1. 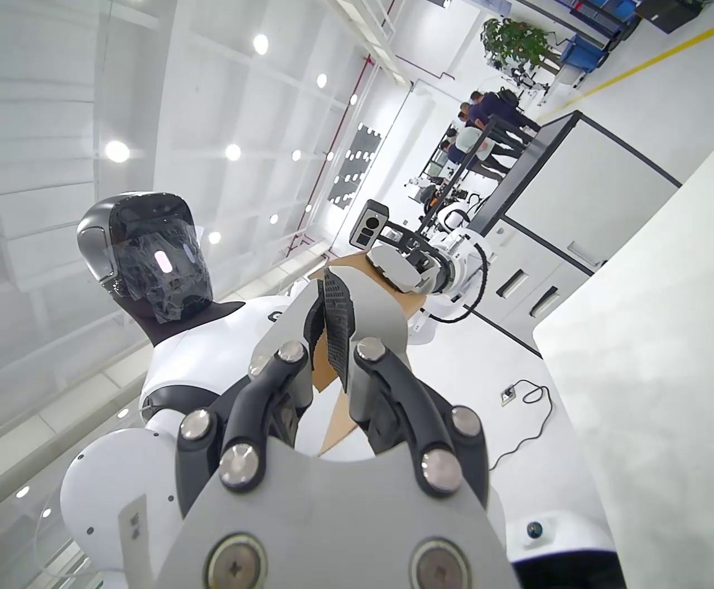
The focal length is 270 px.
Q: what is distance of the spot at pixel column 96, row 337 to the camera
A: 3.89 m
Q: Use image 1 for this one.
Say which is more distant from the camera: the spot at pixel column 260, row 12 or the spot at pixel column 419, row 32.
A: The spot at pixel column 419, row 32
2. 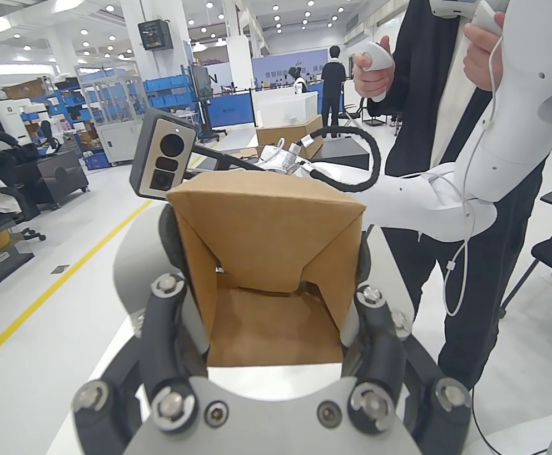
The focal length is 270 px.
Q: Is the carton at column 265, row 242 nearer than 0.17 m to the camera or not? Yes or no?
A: Yes
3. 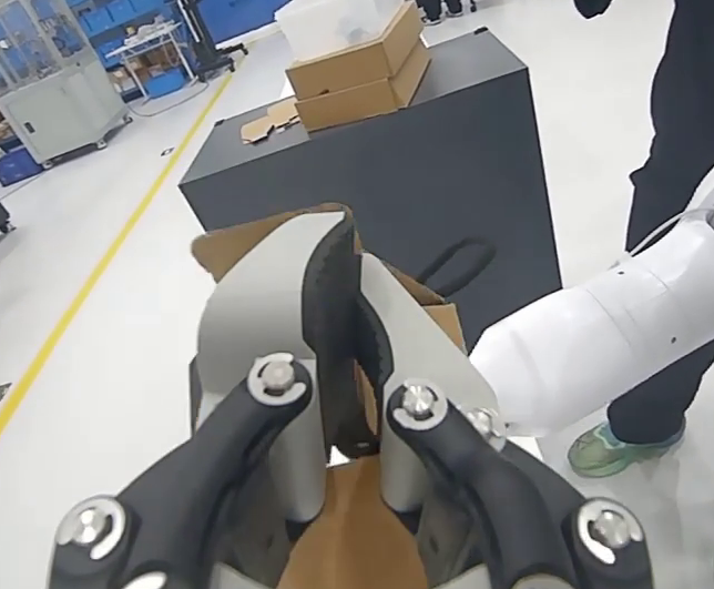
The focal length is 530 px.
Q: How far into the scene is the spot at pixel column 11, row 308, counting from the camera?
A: 3.06 m
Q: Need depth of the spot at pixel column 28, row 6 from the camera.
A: 4.62 m
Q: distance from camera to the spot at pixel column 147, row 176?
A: 4.04 m
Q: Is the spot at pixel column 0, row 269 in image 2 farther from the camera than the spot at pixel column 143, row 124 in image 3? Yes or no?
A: No
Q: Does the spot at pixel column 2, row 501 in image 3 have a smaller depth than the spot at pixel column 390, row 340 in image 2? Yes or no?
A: No
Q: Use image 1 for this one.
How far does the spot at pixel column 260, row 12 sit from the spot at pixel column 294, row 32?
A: 0.78 m
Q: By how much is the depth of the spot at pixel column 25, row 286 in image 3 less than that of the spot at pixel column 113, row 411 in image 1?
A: 0.54 m
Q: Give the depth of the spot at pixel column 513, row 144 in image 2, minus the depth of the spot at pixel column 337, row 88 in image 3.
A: -0.69 m
